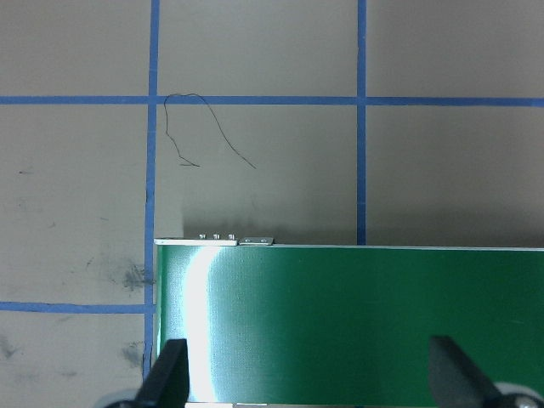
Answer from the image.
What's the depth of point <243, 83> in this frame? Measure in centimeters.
45.7 cm

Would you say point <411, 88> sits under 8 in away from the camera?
nope

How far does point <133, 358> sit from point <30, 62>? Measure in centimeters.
36.8 cm

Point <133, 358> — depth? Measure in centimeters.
45.1 cm

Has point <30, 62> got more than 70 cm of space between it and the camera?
nope

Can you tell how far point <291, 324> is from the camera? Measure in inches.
15.0 in

